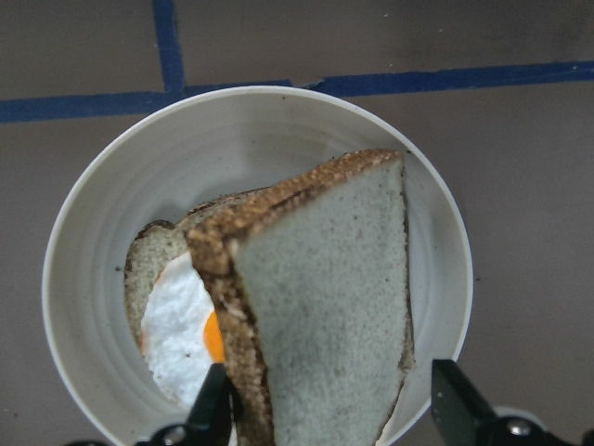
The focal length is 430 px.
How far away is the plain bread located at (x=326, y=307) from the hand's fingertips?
About 0.032 m.
